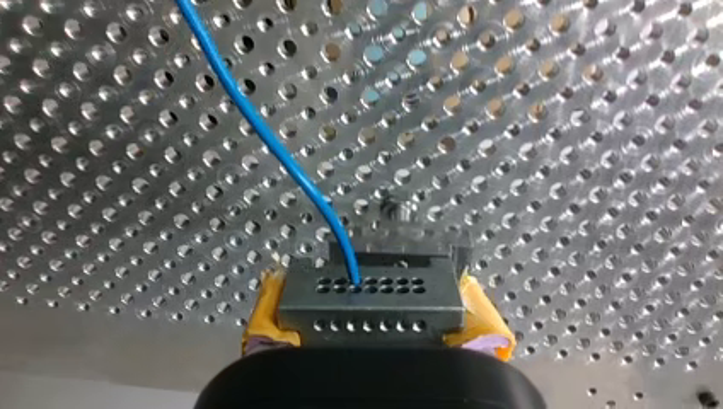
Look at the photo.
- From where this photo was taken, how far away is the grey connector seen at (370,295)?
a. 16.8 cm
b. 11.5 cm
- b. 11.5 cm
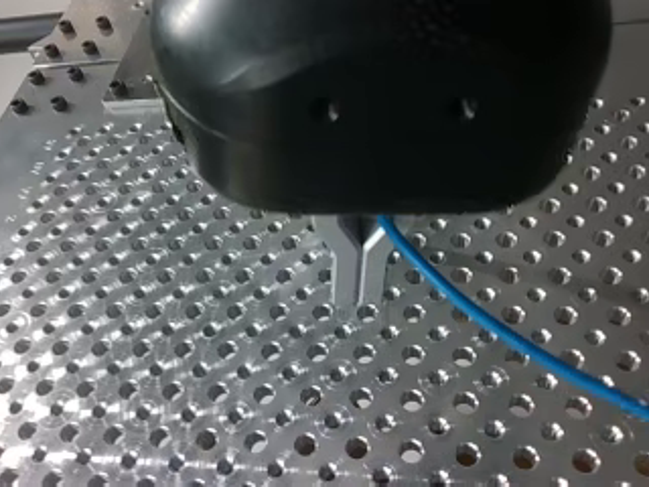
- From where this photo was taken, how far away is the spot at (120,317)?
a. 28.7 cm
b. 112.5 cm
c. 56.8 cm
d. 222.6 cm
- a. 28.7 cm
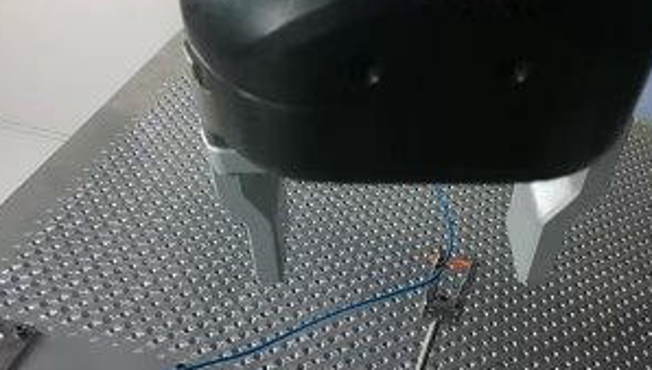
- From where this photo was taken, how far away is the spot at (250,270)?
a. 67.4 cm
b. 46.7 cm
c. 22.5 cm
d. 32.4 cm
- a. 67.4 cm
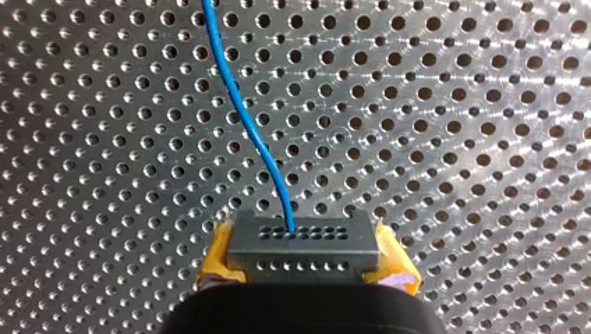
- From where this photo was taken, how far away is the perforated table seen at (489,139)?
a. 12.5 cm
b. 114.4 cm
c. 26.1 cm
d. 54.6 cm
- c. 26.1 cm
